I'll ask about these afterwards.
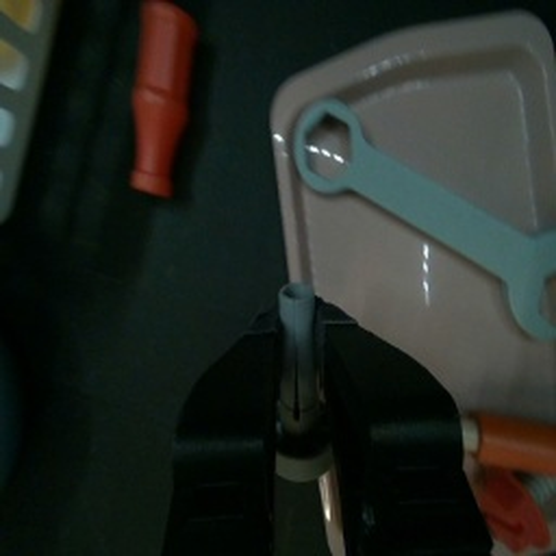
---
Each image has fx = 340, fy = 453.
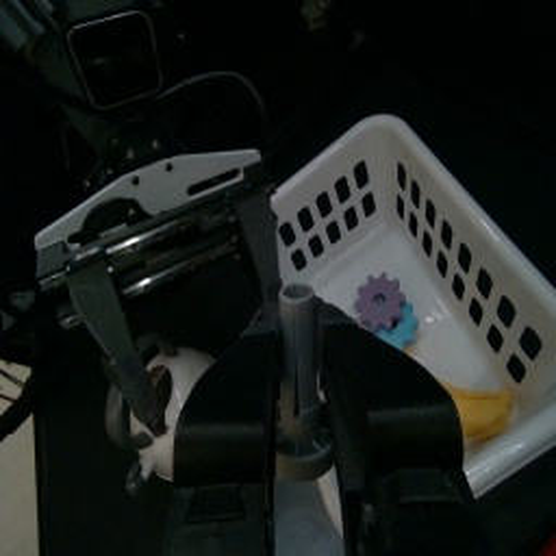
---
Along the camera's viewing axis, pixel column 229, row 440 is 7.1 centimetres out.
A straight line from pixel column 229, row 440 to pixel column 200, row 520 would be 1.2 centimetres long.
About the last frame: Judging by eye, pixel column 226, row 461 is 7.1 centimetres from the camera.
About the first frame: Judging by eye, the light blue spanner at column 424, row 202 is 15.9 centimetres from the camera.
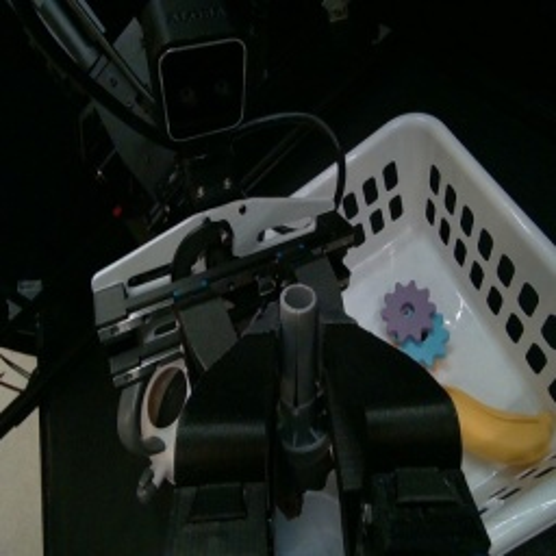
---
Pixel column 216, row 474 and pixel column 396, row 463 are 3.8 centimetres apart.
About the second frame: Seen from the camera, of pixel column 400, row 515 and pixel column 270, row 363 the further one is pixel column 270, row 363.
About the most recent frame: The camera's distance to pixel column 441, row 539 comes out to 6.4 centimetres.
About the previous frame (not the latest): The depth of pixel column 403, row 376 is 8.3 centimetres.
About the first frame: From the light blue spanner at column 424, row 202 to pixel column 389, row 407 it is 10.6 centimetres.
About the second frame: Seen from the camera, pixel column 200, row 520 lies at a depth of 6.7 centimetres.
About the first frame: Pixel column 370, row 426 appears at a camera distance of 7.3 centimetres.
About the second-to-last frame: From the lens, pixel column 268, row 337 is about 10.7 centimetres away.
